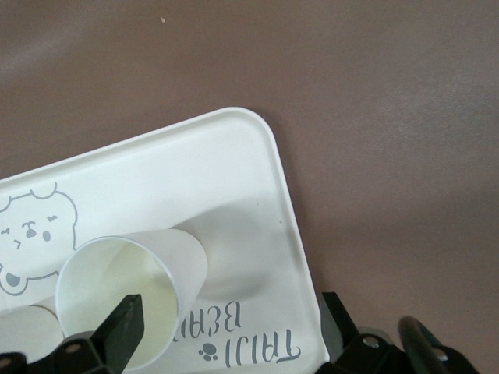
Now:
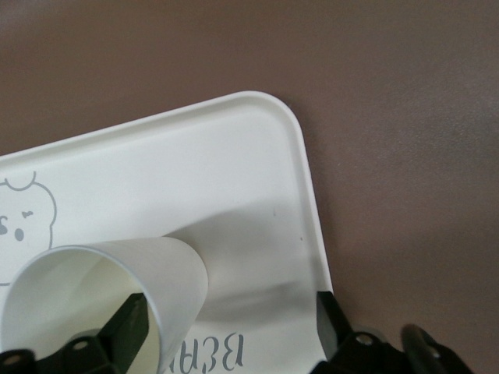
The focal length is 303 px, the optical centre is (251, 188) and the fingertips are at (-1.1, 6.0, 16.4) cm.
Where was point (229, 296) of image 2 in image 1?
[226, 273]
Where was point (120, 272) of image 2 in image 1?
[138, 256]
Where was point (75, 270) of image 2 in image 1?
[103, 257]
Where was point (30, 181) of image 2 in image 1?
[52, 191]
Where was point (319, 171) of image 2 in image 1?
[289, 168]
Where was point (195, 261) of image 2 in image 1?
[196, 247]
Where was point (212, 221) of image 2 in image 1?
[208, 214]
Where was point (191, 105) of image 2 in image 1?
[183, 122]
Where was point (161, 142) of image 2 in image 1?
[161, 152]
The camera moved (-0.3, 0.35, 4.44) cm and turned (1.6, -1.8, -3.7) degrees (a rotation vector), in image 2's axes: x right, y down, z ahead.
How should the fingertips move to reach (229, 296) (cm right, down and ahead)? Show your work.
In image 1: (226, 273)
Lens distortion: small
Corrected for the turn = (226, 273) rotated by (-1.6, 1.8, 3.7) degrees = (230, 280)
Disparity in y = 280 - 296 = -16 px
Pixels from centre = 280 - 188 = 92 px
Depth = (focal length * move down - pixels from centre * move ahead) / disparity = (303 * 0.35 - 92 * 4.44) / (-16) = (106.05 - 408.48) / (-16) = -302.43 / (-16) = 18.9 cm
Right of the camera = (x - centre x) * depth / focal length = (229 - 251) * 18.9 / 303 = -1.4 cm
Down from the camera = (y - centre y) * depth / focal length = (296 - 188) * 18.9 / 303 = 6.7 cm
From the fingertips = (right, down, depth) - fingertips = (-1.4, 6.7, 18.9) - (-1.1, 6.0, 16.4) = (-0.3, 0.7, 2.5) cm
Between the fingers? no
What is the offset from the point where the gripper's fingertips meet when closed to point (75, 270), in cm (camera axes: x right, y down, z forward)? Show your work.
In image 1: (103, 257)
Lens distortion: small
Corrected for the turn = (103, 257) rotated by (-1.6, 1.8, 3.7) degrees = (109, 256)
Disparity in x = 109 - 75 = 34 px
Pixels from centre = 109 - 251 = -142 px
Depth = (focal length * move right - pixels from centre * move ahead) / disparity = (303 * (-0.3) - (-142) * 4.44) / 34 = (-90.9 - (-630.48)) / 34 = 539.58 / 34 = 15.9 cm
Right of the camera: about -9.4 cm
Down from the camera: about 4.4 cm
From the fingertips = (right, down, depth) - fingertips = (-9.4, 4.4, 15.9) - (-1.1, 6.0, 16.4) = (-8.3, -1.6, -0.5) cm
Between the fingers? no
